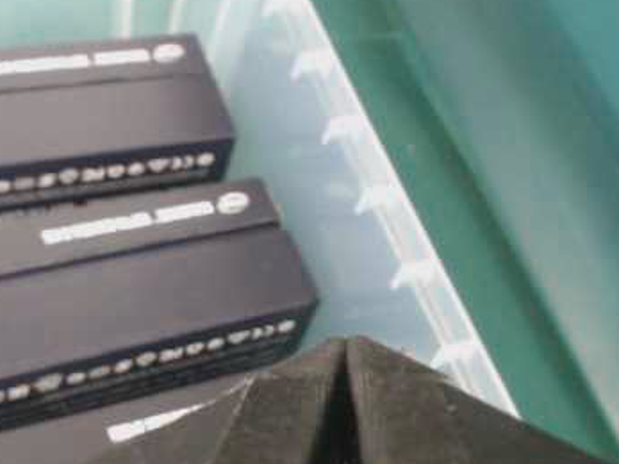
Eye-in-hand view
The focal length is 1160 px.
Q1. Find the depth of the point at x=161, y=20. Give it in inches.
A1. about 19.2 inches

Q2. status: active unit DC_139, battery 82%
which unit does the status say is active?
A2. the active unit is DC_139.

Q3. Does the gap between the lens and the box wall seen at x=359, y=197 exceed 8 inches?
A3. yes

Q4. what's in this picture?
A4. a few dark boxes with white markings sit in a row in a clear container, with a green surface to the right and a dark gripper at the bottom.

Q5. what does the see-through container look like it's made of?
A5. clear plastic

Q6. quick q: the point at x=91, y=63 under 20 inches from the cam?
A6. yes

